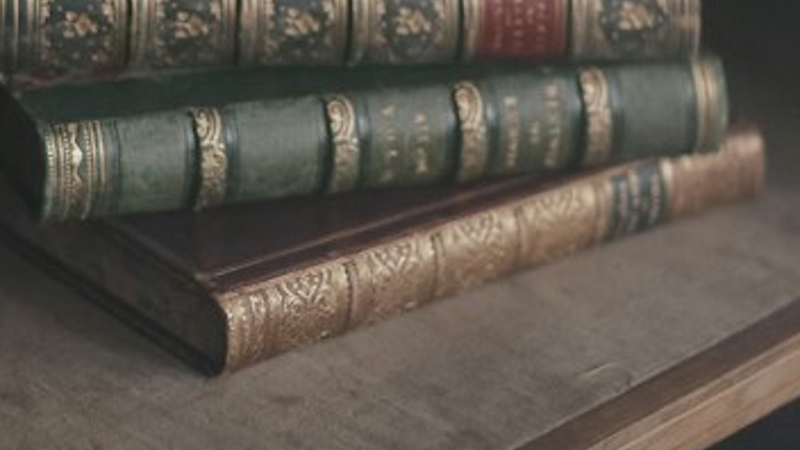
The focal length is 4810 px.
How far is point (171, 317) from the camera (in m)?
1.208
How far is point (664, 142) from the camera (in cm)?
127.7
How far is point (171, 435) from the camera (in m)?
1.176
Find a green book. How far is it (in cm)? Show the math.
Position in the image: (342, 137)
Opposite edges: (3, 157), (723, 110)
Size in pixels = √((723 - 3)² + (157 - 110)²) = 722 px
True size ≈ 18.5 cm
Depth = focal length · true size / size in pixels = 4810 · 18.5 / 722 = 123.2 cm
